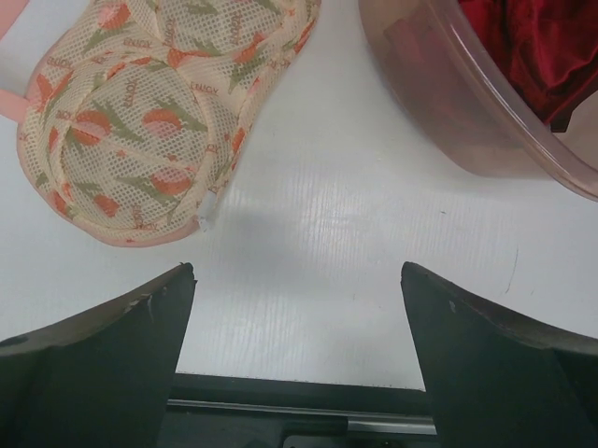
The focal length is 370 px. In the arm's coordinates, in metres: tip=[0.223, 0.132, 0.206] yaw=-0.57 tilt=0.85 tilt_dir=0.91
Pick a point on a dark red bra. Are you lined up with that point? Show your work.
Dark red bra: at (532, 46)
Where the gripper would land if lowered straight down: (278, 240)
Gap right in the picture ≈ 0.202 m
Gap up in the picture ≈ 0.158 m
Picture right, in the arm's axes = (cos(yaw), sin(yaw)) = (cos(-0.57), sin(-0.57)) = (0.842, -0.540)
Picture up, in the arm's axes = (-sin(yaw), cos(yaw)) = (0.540, 0.842)
Move = gap right * picture right + gap up * picture up = 0.202 * (0.842, -0.540) + 0.158 * (0.540, 0.842) = (0.255, 0.024) m
Target = tip + move = (0.223, 0.132) + (0.255, 0.024) = (0.478, 0.156) m
Length of the move = sqrt(0.255^2 + 0.024^2) = 0.256 m
Lined up (within 0.02 m)? 0.256 >= 0.02, so no
